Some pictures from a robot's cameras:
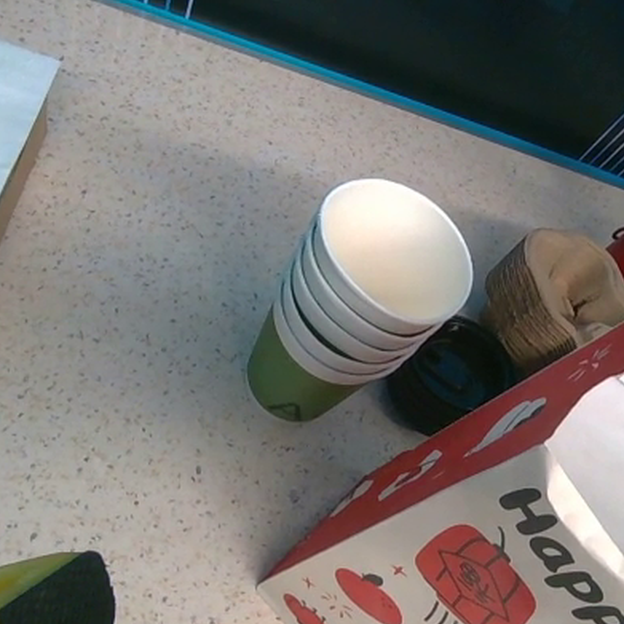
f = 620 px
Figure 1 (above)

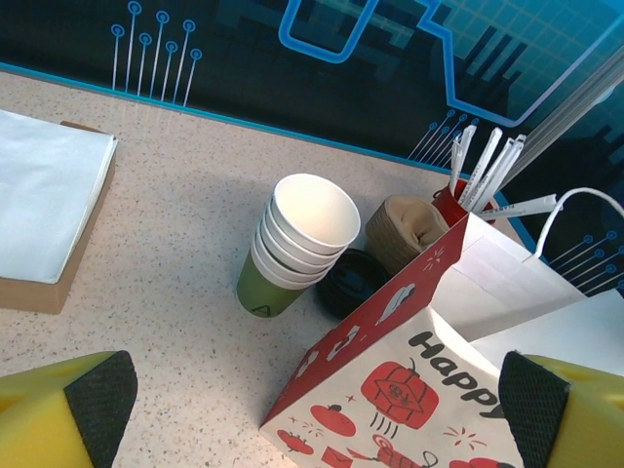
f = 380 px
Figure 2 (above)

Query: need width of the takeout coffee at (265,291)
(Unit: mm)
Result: Around 78 mm
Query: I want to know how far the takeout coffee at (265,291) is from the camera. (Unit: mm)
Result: Around 390 mm
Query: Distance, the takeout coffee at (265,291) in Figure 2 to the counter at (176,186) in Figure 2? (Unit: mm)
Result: Around 229 mm
